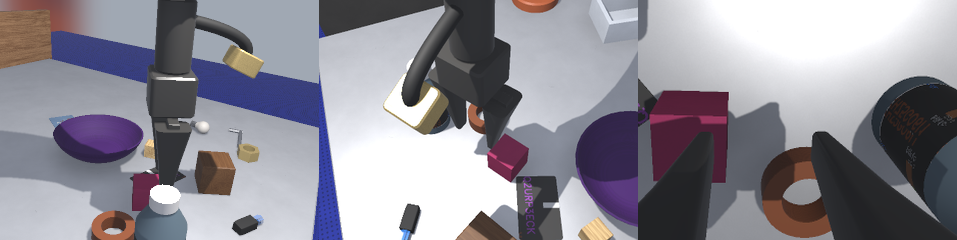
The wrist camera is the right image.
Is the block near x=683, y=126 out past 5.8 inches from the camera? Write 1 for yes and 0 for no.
1

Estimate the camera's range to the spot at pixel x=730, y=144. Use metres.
about 0.239 metres

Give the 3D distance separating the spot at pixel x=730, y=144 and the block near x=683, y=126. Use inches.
about 2.1 inches

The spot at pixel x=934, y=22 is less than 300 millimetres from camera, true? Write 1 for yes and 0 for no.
1

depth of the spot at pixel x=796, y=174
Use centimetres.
about 23.2 centimetres

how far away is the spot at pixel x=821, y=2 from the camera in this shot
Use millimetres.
about 214 millimetres

